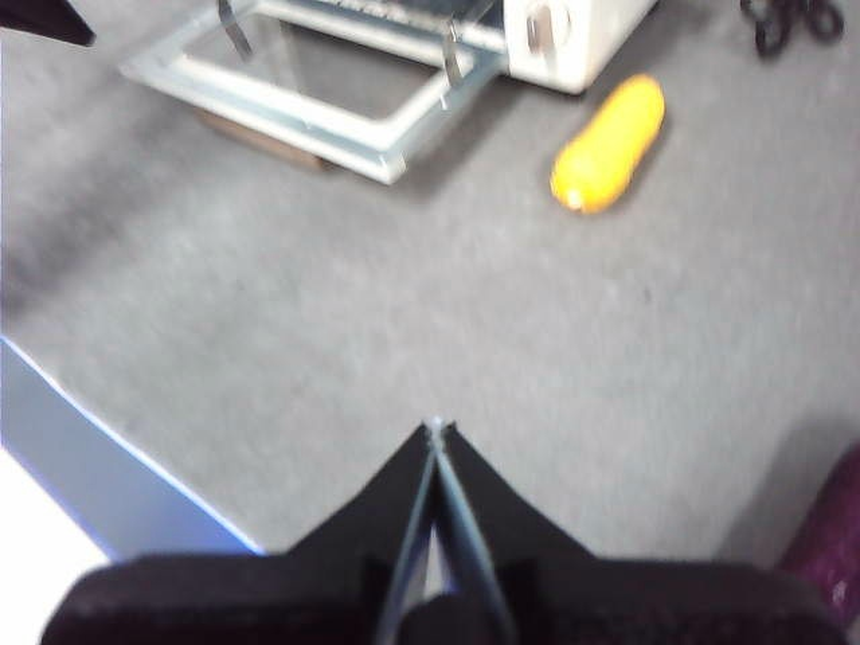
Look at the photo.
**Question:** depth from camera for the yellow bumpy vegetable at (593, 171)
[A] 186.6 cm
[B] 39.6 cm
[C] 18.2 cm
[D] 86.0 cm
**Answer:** B

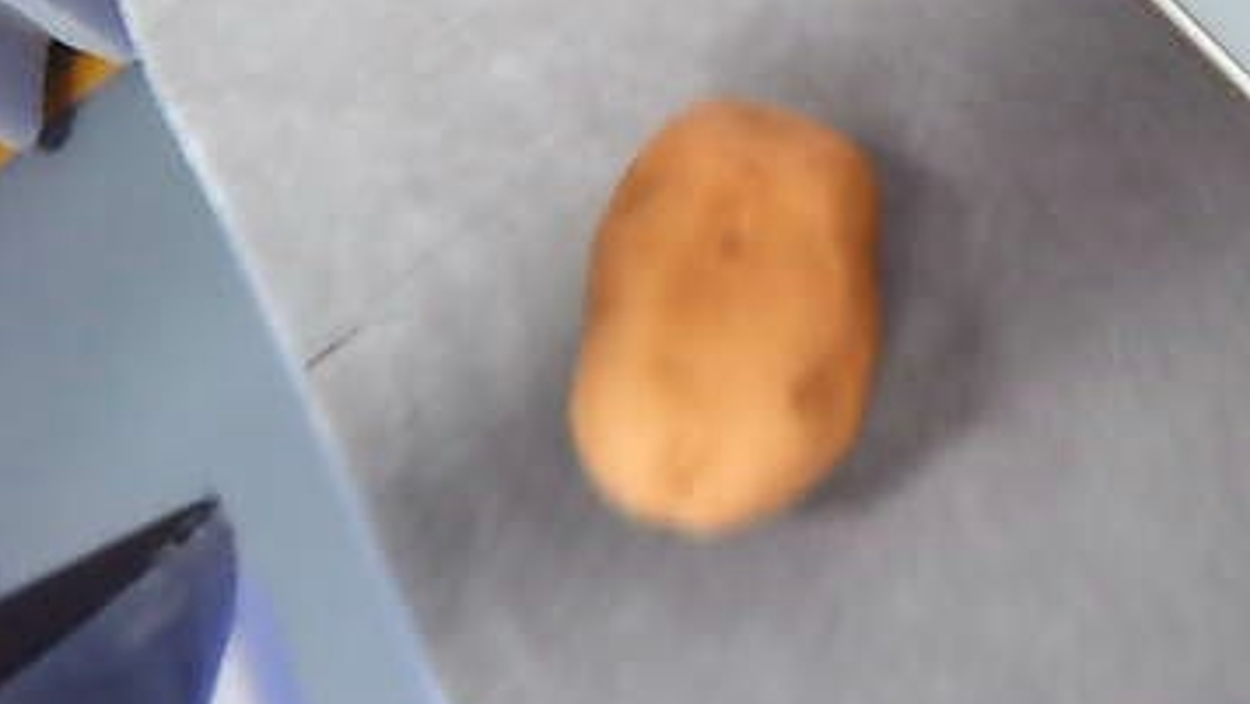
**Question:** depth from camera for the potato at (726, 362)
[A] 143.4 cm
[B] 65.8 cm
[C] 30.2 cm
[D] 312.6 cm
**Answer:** C

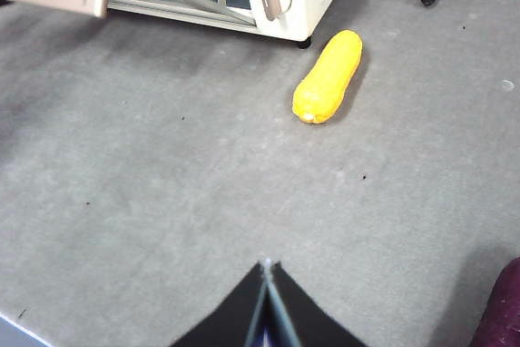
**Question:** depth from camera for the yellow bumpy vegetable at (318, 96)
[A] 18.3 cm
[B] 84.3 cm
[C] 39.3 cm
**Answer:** C

